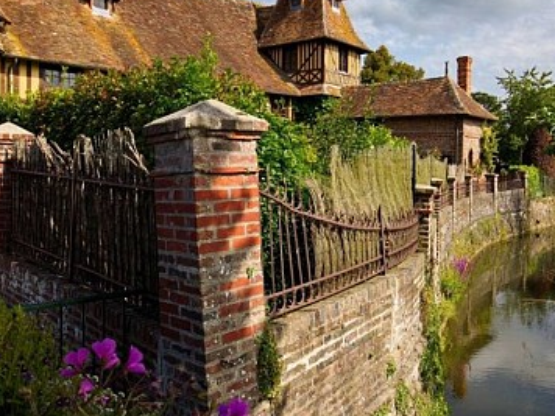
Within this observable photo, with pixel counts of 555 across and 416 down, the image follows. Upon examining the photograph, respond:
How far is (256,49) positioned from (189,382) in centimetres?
2573

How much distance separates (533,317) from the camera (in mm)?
12139

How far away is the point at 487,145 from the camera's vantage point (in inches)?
1208

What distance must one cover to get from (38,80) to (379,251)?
15.8 m

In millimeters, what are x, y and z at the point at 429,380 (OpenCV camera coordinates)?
(1922, 2171, 6870)

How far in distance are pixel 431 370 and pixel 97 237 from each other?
4458 millimetres

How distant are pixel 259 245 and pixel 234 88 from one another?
3.23 m

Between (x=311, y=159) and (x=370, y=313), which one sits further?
(x=311, y=159)

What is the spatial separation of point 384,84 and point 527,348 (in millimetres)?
23689

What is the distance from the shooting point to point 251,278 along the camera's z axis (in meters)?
3.47

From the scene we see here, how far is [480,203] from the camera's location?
20582mm

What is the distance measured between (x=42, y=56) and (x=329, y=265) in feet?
52.2

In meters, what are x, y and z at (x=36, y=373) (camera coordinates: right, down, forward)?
(-1.06, 0.73, 2.54)

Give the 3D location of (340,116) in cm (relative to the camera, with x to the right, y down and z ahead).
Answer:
(120, -172, 1022)

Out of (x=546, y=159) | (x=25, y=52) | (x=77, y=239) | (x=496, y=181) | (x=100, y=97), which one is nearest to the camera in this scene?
(x=77, y=239)

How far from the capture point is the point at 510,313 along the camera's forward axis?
1237 centimetres

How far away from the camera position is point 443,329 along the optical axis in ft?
32.9

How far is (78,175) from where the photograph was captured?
191 inches

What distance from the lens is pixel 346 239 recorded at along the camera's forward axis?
5187mm

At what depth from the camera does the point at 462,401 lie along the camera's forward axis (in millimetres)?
8104

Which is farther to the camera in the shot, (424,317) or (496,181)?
(496,181)

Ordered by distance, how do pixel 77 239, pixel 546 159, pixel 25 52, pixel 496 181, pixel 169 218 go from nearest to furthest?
pixel 169 218, pixel 77 239, pixel 25 52, pixel 496 181, pixel 546 159

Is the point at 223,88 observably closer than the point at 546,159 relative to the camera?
Yes
